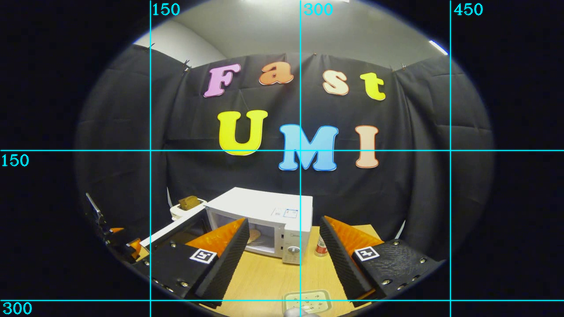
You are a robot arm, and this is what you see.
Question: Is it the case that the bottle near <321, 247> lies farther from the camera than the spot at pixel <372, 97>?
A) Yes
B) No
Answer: B

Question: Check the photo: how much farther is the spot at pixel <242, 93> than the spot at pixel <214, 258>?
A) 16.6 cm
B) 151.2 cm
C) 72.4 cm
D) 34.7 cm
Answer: C

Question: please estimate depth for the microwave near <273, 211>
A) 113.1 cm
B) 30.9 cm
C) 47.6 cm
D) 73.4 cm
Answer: C

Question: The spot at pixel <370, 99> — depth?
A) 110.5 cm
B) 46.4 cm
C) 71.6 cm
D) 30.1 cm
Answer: C

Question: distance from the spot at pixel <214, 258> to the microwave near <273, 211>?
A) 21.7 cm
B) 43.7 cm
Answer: B

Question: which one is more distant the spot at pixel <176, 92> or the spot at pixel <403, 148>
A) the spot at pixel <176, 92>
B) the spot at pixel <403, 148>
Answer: A

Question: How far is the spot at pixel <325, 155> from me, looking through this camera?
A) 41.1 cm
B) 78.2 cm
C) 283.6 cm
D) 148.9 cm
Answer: B

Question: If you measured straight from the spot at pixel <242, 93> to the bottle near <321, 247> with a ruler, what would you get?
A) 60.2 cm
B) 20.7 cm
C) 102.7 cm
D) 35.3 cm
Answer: C

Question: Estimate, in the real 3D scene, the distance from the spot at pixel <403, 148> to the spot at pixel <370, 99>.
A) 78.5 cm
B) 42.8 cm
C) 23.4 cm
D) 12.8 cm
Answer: B

